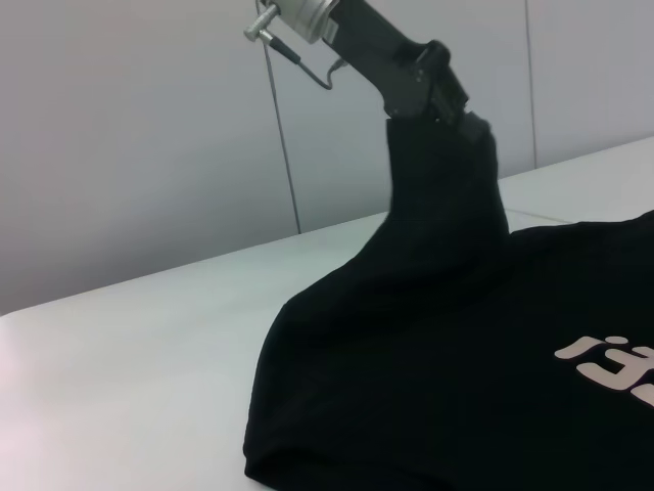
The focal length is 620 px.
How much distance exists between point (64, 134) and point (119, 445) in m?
0.48

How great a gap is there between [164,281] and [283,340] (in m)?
0.30

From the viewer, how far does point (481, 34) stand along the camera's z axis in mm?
912

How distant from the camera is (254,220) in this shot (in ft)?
2.82

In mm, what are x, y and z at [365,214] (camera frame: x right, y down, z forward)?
(48, -48, 917)

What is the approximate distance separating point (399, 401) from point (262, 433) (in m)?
0.08

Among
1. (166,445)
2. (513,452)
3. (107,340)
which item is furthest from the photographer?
(107,340)

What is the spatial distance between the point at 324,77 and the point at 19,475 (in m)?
0.63

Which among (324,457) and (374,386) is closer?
(324,457)

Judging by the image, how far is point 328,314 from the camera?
0.48 meters

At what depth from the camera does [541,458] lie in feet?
1.00

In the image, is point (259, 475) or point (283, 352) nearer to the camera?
point (259, 475)

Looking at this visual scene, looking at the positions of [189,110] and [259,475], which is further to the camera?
[189,110]

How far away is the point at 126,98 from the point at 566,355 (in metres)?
0.60

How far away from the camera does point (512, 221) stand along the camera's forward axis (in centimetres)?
71.3

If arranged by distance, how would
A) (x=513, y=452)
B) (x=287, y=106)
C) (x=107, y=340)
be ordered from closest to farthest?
(x=513, y=452) < (x=107, y=340) < (x=287, y=106)

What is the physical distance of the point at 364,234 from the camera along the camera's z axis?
77.1 centimetres

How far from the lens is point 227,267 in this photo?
73.2cm

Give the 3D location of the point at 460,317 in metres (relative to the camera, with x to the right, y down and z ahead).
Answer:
(0.097, 0.054, 0.472)

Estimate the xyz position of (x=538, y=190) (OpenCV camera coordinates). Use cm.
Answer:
(27.6, -7.5, 83.7)

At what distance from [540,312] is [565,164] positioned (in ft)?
1.89

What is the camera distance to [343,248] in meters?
0.73

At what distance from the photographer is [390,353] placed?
1.429ft
